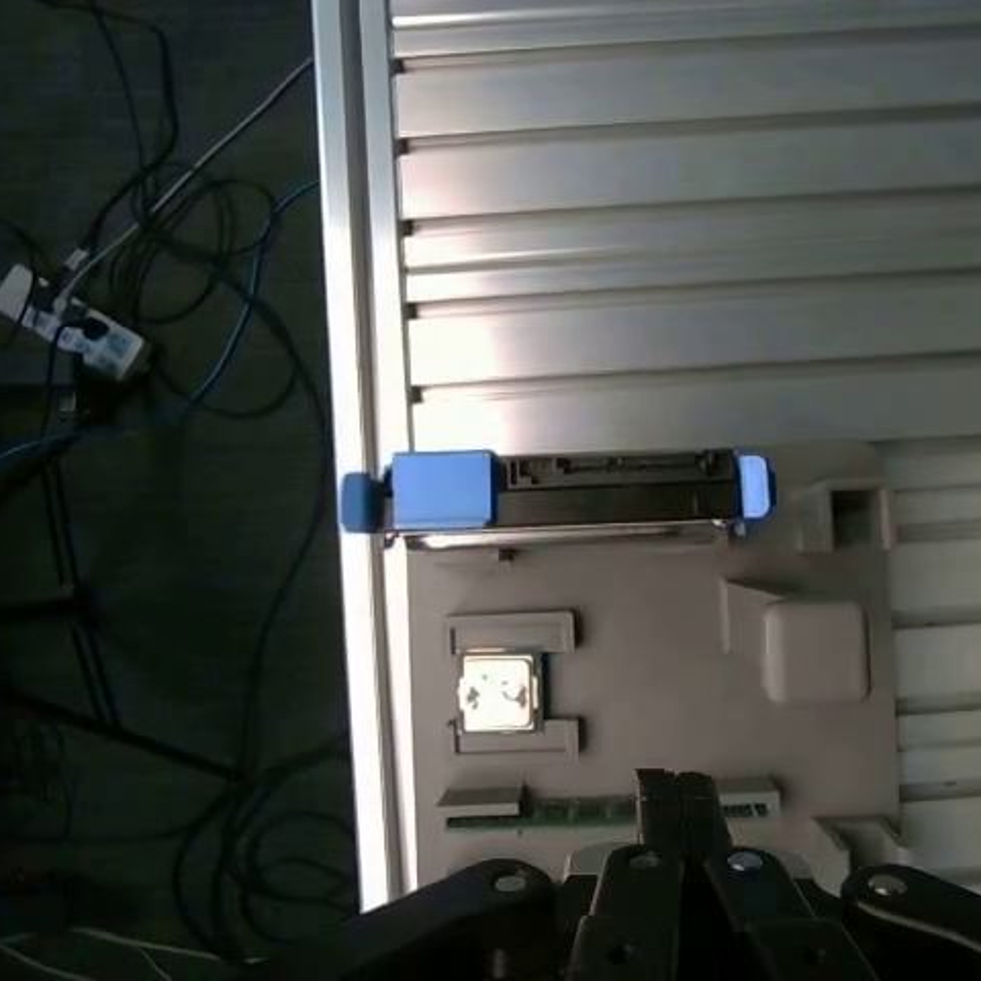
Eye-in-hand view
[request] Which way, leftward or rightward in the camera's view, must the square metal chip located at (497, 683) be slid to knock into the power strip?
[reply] leftward
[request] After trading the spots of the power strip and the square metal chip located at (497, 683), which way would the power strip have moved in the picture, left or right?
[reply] right
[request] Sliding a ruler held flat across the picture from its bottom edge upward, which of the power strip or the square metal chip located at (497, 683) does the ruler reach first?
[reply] the square metal chip
